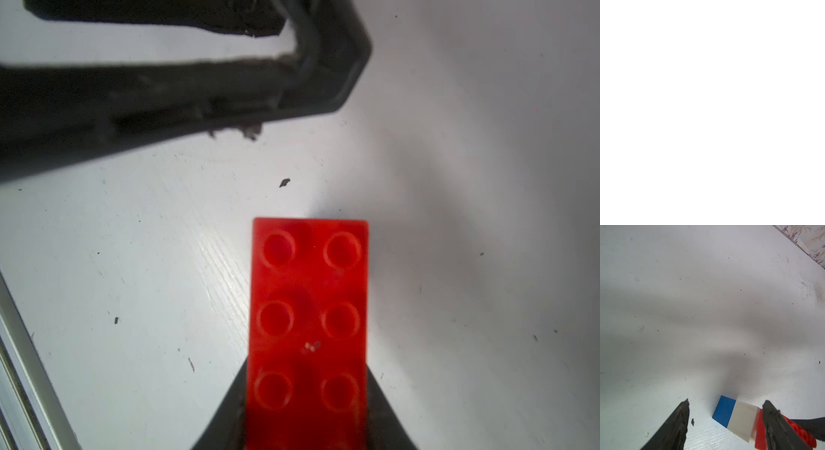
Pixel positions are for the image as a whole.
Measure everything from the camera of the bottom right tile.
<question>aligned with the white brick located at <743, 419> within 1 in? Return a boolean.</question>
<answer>False</answer>
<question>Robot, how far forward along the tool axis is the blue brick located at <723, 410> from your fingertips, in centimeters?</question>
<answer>5.0 cm.</answer>
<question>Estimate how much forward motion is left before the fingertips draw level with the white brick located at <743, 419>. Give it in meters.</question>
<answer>0.024 m.</answer>
